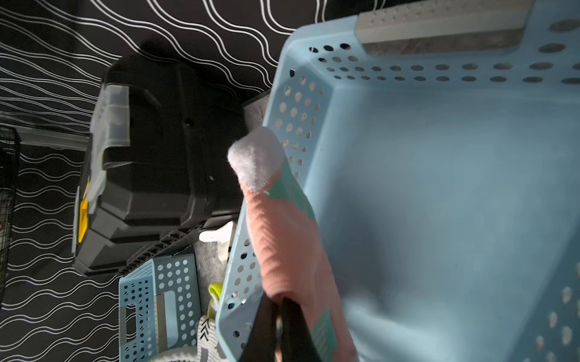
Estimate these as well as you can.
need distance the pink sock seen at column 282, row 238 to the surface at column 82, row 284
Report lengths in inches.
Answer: 30.5 inches.
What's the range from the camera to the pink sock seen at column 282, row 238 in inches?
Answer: 3.6 inches.
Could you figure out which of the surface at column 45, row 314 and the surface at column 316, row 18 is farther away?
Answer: The surface at column 45, row 314.
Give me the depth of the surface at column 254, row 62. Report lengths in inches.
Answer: 11.1 inches.
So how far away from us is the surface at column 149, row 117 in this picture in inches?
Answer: 8.7 inches.
